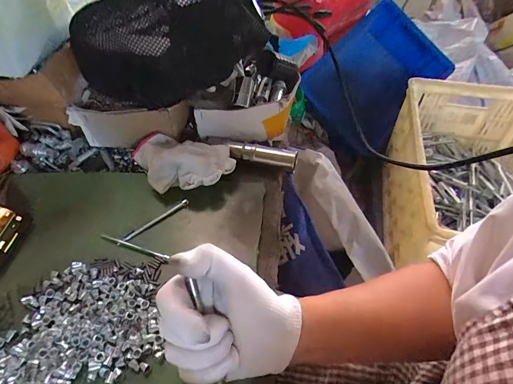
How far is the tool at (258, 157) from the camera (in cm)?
41.8
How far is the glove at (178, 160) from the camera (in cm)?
39.8
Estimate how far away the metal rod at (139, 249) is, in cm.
34.7
